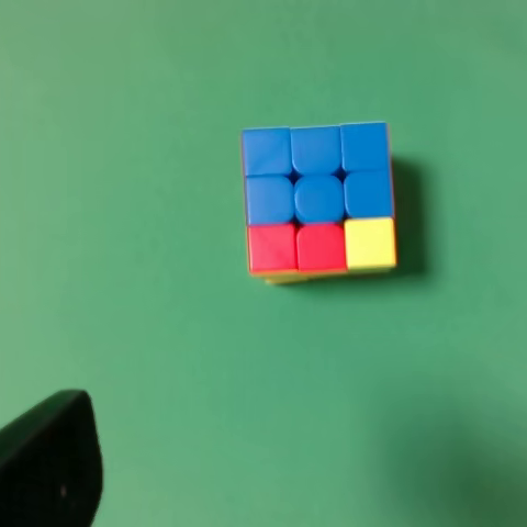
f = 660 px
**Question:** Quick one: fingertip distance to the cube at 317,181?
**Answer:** roughly 14.2cm

